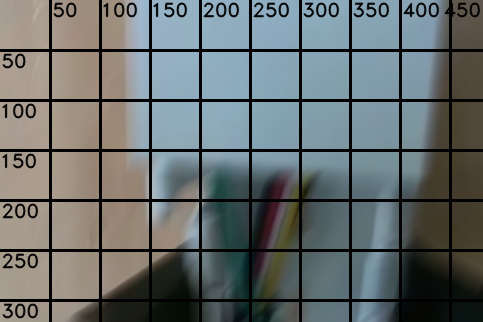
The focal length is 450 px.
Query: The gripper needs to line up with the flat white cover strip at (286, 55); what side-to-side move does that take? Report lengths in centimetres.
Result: 0.4 to the left
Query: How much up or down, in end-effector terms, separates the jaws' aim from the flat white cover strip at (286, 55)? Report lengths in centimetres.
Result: 5.1 up
